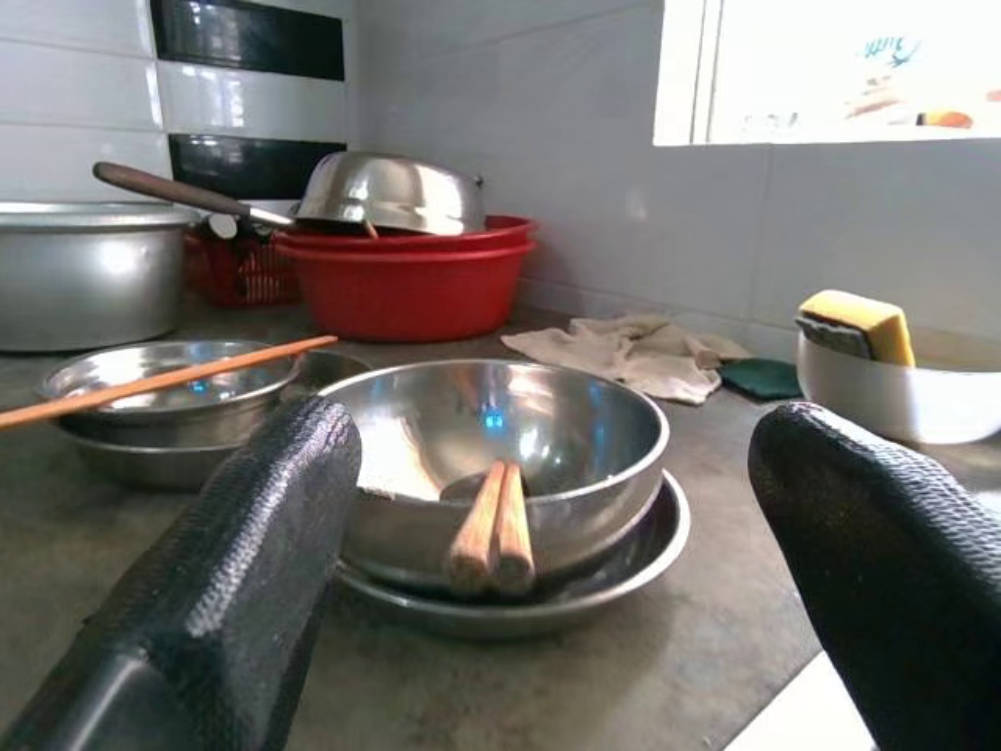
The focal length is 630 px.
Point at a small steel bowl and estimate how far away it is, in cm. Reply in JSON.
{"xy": [355, 186], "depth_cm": 61.2}
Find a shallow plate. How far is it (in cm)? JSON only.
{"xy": [560, 606], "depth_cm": 20.1}
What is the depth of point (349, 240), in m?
0.568
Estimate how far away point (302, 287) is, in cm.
64.0
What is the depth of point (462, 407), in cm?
30.0
